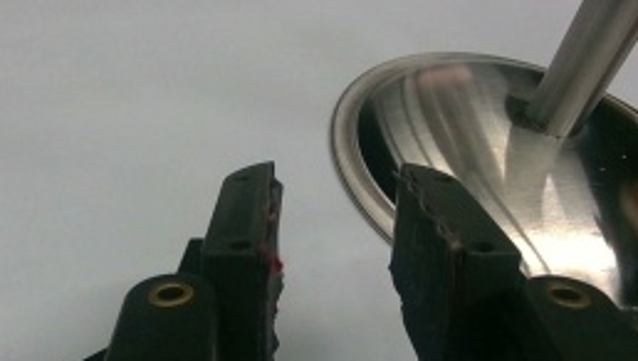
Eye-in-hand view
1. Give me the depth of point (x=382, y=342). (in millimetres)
140 mm
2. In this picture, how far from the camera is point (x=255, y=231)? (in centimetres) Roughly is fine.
8 cm
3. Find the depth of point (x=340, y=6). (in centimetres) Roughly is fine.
28 cm
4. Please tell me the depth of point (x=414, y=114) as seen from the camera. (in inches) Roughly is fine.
8 in
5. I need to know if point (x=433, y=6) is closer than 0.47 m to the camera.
yes
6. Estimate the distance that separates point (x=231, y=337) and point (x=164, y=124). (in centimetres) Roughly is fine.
13 cm
